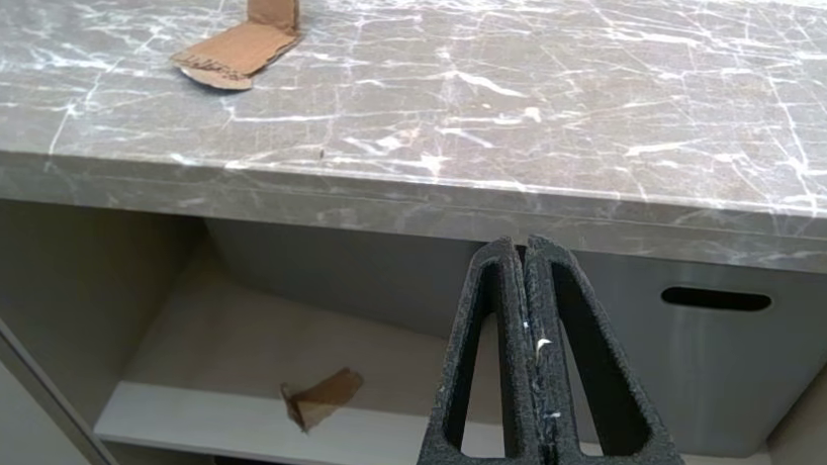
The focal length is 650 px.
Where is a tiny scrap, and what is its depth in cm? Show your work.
Position in the image: (322, 395)
Edges: (288, 410), (362, 386)
Apparent span = √((362 - 288)² + (410 - 386)²) = 78 px
Real span ≈ 8.4 cm
Distance = focal length · real span / apparent span = 650 · 8.4 / 78 = 70.0 cm
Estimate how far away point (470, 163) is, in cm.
32.8
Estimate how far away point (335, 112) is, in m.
0.359
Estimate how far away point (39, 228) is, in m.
0.584
